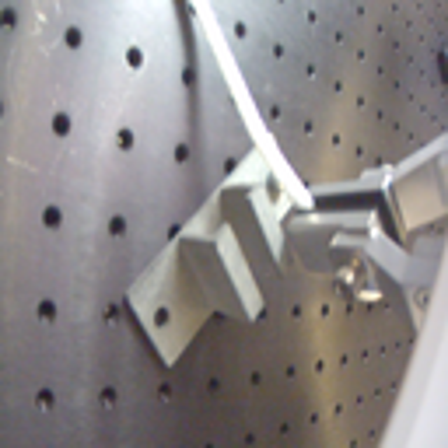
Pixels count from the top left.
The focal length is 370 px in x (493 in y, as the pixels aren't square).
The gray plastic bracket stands 0.03 m high.
